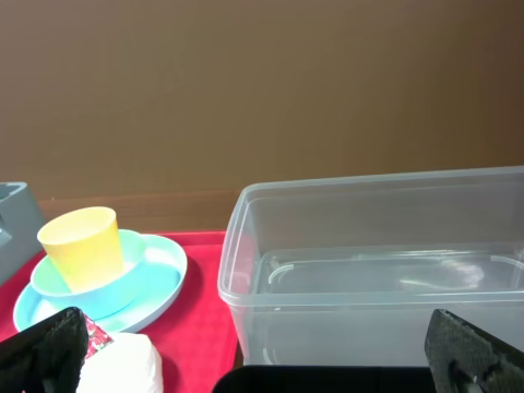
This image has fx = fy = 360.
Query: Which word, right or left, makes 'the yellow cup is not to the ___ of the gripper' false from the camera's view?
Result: Left
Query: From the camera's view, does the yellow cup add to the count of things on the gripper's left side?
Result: Yes
